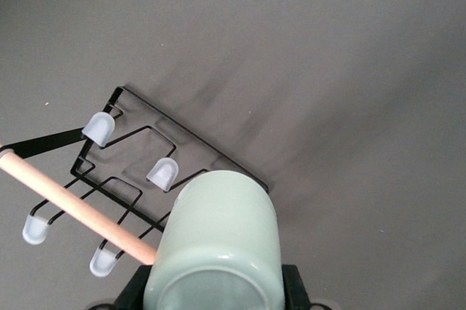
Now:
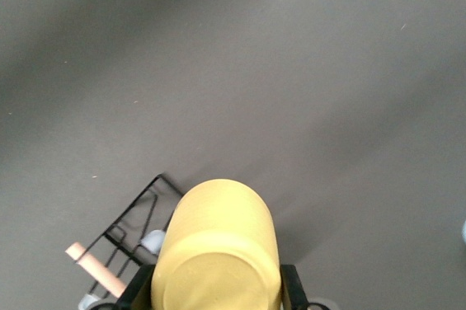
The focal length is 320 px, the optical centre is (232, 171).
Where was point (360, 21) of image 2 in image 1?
out of view
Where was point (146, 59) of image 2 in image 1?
out of view
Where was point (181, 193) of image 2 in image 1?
[151, 105]
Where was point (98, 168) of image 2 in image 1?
[48, 91]
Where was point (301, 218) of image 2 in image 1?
[303, 114]
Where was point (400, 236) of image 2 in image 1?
[431, 118]
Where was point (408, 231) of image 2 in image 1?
[441, 110]
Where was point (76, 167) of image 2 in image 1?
[22, 95]
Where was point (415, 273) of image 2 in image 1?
[457, 164]
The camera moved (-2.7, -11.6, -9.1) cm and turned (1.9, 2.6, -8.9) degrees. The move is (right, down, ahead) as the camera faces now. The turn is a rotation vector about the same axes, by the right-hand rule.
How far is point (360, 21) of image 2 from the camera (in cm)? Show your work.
In image 1: out of view, so can't triangulate
Depth ≈ 43.6 cm
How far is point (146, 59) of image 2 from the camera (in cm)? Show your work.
In image 1: out of view, so can't triangulate
Depth ≈ 44.5 cm
